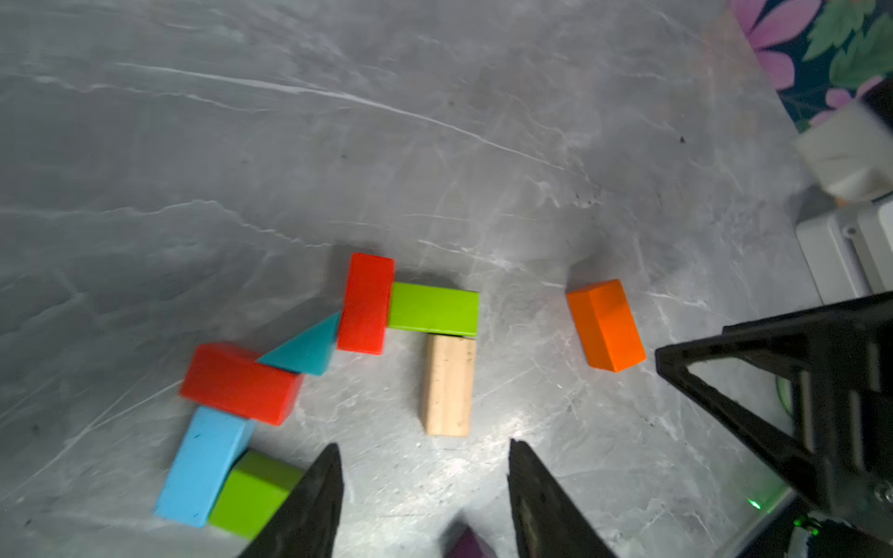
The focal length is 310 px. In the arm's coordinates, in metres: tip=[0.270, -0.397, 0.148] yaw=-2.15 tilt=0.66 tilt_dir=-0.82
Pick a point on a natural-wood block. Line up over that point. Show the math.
Natural-wood block: pixel (448, 390)
Spot straight below the gripper: (402, 388)
Error right in the picture: about 0.026 m
Error up in the picture: about 0.002 m
Picture right, in the arm's axes = (cos(yaw), sin(yaw)) = (cos(-2.15), sin(-2.15)) = (-0.547, -0.837)
Picture up, in the arm's axes = (-sin(yaw), cos(yaw)) = (0.837, -0.547)
Move = error right * picture right + error up * picture up = 0.026 * (-0.547, -0.837) + 0.002 * (0.837, -0.547) = (-0.013, -0.023) m
Target = tip + move = (0.270, -0.397) + (-0.013, -0.023) = (0.257, -0.420) m
Length of the move = sqrt((-0.013)^2 + (-0.023)^2) = 0.026 m
Lined up already (within 0.02 m)? 0.026 >= 0.02, so no
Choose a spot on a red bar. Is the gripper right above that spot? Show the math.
Red bar: pixel (370, 277)
Spot straight below the gripper: (402, 388)
Error right in the picture: about -0.024 m
Error up in the picture: about 0.070 m
Picture right, in the arm's axes = (cos(yaw), sin(yaw)) = (cos(-2.15), sin(-2.15)) = (-0.547, -0.837)
Picture up, in the arm's axes = (-sin(yaw), cos(yaw)) = (0.837, -0.547)
Move = error right * picture right + error up * picture up = -0.024 * (-0.547, -0.837) + 0.070 * (0.837, -0.547) = (0.072, -0.018) m
Target = tip + move = (0.270, -0.397) + (0.072, -0.018) = (0.342, -0.415) m
Length of the move = sqrt(0.072^2 + (-0.018)^2) = 0.074 m
Lined up (within 0.02 m)? 0.074 >= 0.02, so no
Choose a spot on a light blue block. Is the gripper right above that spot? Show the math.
Light blue block: pixel (215, 440)
Spot straight below the gripper: (402, 388)
Error right in the picture: about -0.108 m
Error up in the picture: about -0.019 m
Picture right, in the arm's axes = (cos(yaw), sin(yaw)) = (cos(-2.15), sin(-2.15)) = (-0.547, -0.837)
Picture up, in the arm's axes = (-sin(yaw), cos(yaw)) = (0.837, -0.547)
Move = error right * picture right + error up * picture up = -0.108 * (-0.547, -0.837) + (-0.019) * (0.837, -0.547) = (0.043, 0.101) m
Target = tip + move = (0.270, -0.397) + (0.043, 0.101) = (0.313, -0.296) m
Length of the move = sqrt(0.043^2 + 0.101^2) = 0.110 m
Lined up (within 0.02 m)? 0.110 >= 0.02, so no
